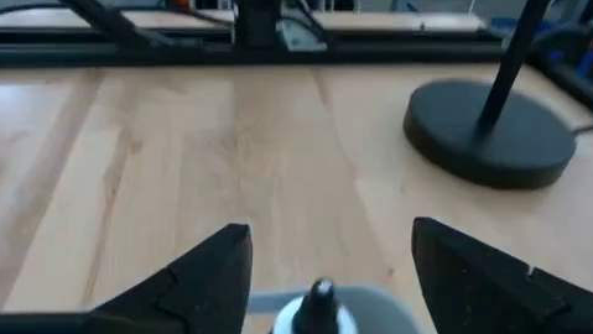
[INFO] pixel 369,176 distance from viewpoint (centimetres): 33.8
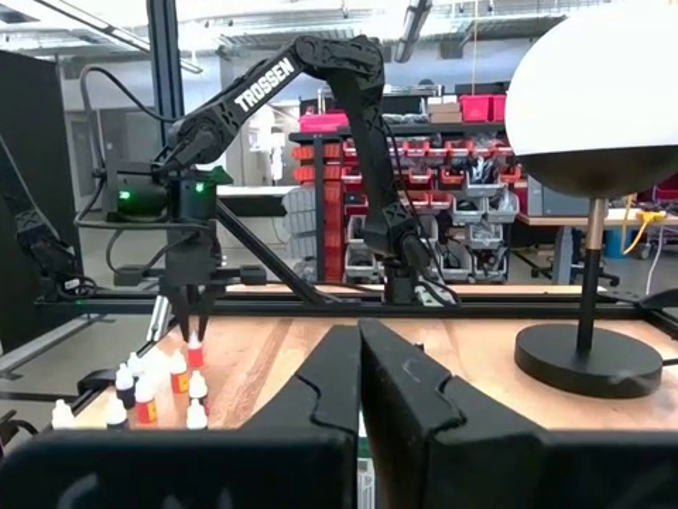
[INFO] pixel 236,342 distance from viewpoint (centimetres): 63.8
